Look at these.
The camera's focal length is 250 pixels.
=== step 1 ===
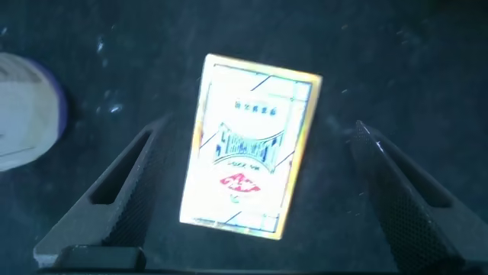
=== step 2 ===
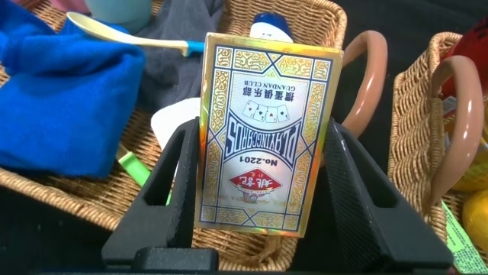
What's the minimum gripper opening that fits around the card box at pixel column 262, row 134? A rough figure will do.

6cm.

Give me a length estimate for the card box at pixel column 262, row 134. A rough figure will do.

10cm.

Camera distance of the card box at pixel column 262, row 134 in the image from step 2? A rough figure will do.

12cm.

